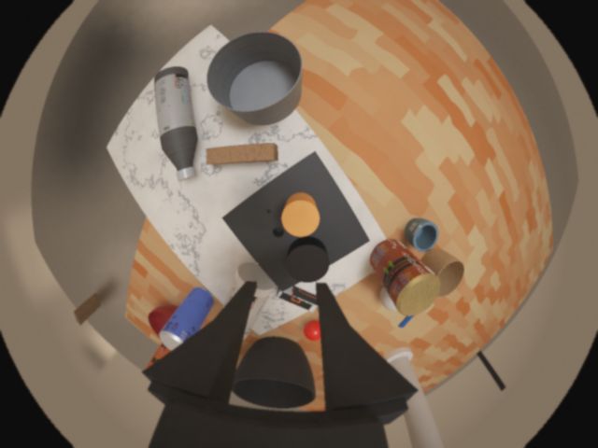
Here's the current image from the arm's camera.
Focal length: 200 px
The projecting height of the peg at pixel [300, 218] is 2.0 inches.
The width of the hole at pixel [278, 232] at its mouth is 0.6 inches.
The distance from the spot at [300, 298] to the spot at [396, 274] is 6.2 inches.
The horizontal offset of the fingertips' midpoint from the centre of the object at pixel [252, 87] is 7.6 inches.
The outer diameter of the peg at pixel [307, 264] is 2.1 inches.
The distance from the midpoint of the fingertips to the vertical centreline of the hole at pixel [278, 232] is 0.9 inches.
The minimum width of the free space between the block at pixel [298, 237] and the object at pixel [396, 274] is 1.5 inches.
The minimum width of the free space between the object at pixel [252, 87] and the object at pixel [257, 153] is 1.2 inches.
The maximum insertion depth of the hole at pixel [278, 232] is 0.9 inches.
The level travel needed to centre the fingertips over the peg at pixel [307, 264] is 1.8 inches.
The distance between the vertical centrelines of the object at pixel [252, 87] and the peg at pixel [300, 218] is 6.8 inches.
